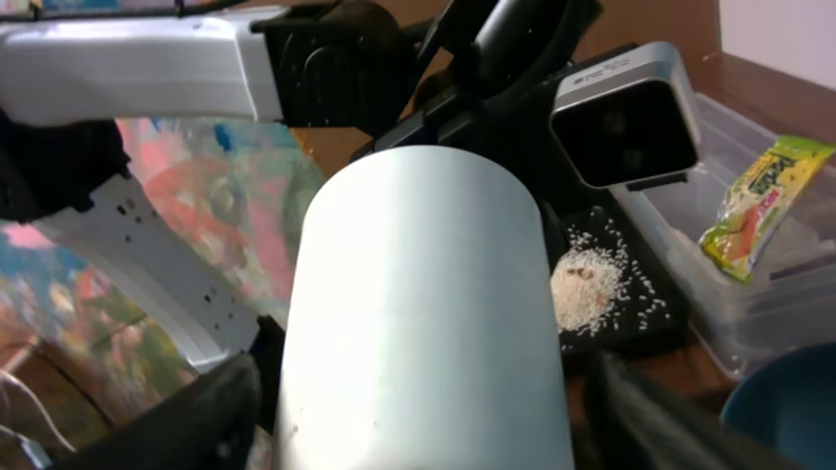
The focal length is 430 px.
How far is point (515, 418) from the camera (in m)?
0.07
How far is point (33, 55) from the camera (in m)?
0.23
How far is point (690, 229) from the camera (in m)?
0.49
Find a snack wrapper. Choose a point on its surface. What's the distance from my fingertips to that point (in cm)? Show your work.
Where the fingertips would meet: at (413, 388), depth ≈ 9.5 cm
Snack wrapper: at (762, 195), depth ≈ 37.0 cm
Forward = object depth - fingertip depth = 37.0 - 9.5 = 27.5 cm
Right of the fingertips ≈ 30.7 cm
Down from the fingertips ≈ -6.8 cm
Distance = √(forward² + right² + down²) = √(27.5² + 30.7² + (-6.8)²) = 41.8 cm
